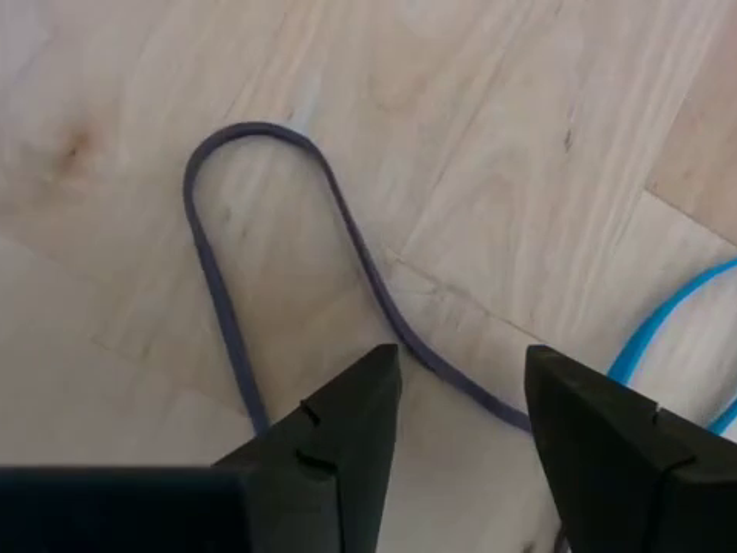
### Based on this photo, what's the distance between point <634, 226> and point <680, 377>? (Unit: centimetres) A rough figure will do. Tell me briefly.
It comes to 4 cm.

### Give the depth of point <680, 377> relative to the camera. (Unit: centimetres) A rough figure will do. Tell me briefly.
I'd estimate 11 cm.

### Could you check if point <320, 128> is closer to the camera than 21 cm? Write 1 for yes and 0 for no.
1

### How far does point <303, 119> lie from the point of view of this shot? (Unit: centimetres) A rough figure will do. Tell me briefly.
Somewhere near 10 cm.

